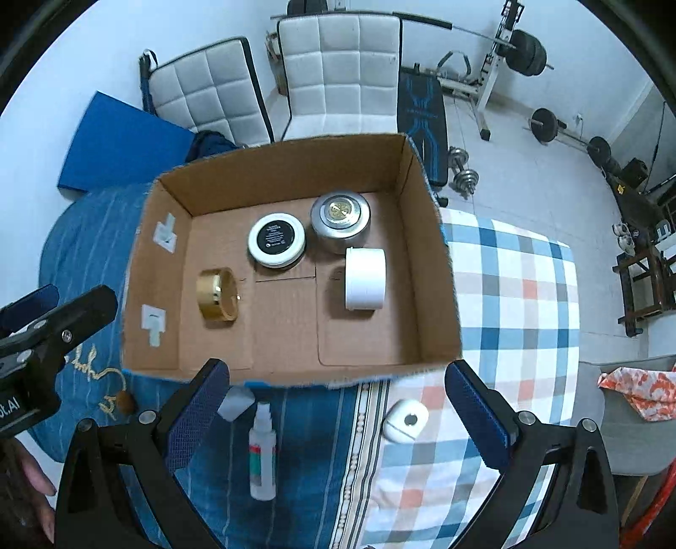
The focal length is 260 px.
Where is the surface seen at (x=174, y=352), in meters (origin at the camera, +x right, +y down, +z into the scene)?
(-0.203, 0.083, 0.275)

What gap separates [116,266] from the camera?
320 mm

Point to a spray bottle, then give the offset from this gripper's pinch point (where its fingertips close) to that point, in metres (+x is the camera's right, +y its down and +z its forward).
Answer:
(262,454), offset (-0.081, 0.145, 0.102)

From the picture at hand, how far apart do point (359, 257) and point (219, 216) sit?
220 mm

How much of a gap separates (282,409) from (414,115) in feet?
4.400

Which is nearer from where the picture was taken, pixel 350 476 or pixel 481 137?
pixel 350 476

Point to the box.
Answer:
[292, 372]

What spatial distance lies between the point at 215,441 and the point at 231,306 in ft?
0.565

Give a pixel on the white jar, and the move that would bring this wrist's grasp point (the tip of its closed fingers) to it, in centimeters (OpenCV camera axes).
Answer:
(365, 278), offset (2.5, -4.4, 10.1)

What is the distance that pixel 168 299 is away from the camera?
0.912 feet

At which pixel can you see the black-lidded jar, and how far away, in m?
(277, 238), 0.289 m

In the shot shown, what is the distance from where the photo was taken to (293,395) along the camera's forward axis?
0.267 m

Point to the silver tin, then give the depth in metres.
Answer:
(340, 222), 0.261 metres

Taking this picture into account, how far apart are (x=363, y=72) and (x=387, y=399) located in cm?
85.4

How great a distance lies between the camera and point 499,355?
265 mm

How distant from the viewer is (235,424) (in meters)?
0.259

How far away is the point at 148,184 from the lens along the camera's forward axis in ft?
1.209

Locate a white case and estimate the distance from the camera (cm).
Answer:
[403, 420], 25.1 cm

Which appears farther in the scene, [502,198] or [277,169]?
[502,198]

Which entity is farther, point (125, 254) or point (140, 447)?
point (125, 254)

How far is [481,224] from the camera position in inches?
12.20

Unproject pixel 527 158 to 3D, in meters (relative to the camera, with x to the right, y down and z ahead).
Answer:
(1.202, -0.810, 1.156)

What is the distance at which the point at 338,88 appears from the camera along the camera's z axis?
2.180 ft
